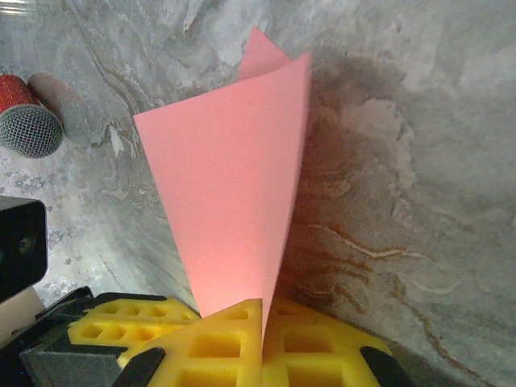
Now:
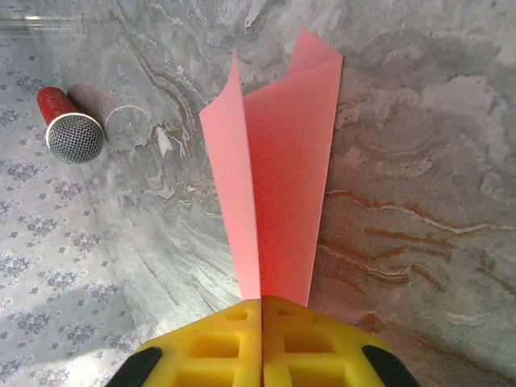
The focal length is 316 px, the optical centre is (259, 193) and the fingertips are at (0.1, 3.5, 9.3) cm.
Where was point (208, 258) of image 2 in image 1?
[160, 263]
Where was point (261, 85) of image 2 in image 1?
[201, 90]
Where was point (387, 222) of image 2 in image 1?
[313, 240]
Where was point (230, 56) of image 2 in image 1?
[172, 59]
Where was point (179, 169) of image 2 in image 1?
[131, 171]
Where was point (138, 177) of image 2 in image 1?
[95, 176]
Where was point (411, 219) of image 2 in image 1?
[334, 240]
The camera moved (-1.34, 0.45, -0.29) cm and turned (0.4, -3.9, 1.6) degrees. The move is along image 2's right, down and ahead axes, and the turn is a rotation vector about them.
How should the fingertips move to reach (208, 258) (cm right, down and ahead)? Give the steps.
Match in image 1: (160, 263)
Lens distortion: small
Corrected for the turn = (160, 263) rotated by (-0.4, 3.9, -1.6) degrees = (185, 266)
Shift in x = 185 − 208 = -23 px
Pixels from centre = 185 − 259 = -74 px
Depth = (focal length × move right − pixels from centre × move ahead) ÷ shift = (316 × (-1.34) − (-74) × (-0.29)) ÷ (-23) = (-423.44 − 21.46) ÷ (-23) = -444.9 ÷ (-23) = 19.3 cm
Right of the camera = (x − centre x) × depth ÷ focal length = (208 − 259) × 19.3 ÷ 316 = -3.1 cm
Down from the camera = (y − centre y) × depth ÷ focal length = (258 − 193) × 19.3 ÷ 316 = 4.0 cm
From the fingertips = (right, down, depth) − fingertips = (-3.1, 4.0, 19.3) − (0.1, 3.5, 9.3) = (-3.2, 0.5, 10.0) cm
Between the fingers? no
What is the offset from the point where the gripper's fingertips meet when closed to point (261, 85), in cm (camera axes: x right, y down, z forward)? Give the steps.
Match in image 1: (201, 90)
Lens distortion: small
Corrected for the turn = (201, 90) rotated by (-0.4, 3.9, -1.6) degrees = (220, 95)
Shift in x = 220 − 261 = -41 px
Pixels from centre = 220 − 259 = -39 px
Depth = (focal length × move right − pixels from centre × move ahead) ÷ shift = (316 × (-1.34) − (-39) × (-0.29)) ÷ (-41) = (-423.44 − 11.31) ÷ (-41) = -434.75 ÷ (-41) = 10.6 cm
Right of the camera = (x − centre x) × depth ÷ focal length = (261 − 259) × 10.6 ÷ 316 = 0.1 cm
Down from the camera = (y − centre y) × depth ÷ focal length = (85 − 193) × 10.6 ÷ 316 = -3.6 cm
From the fingertips = (right, down, depth) − fingertips = (0.1, -3.6, 10.6) − (0.1, 3.5, 9.3) = (0.0, -7.1, 1.3) cm
Between the fingers? no
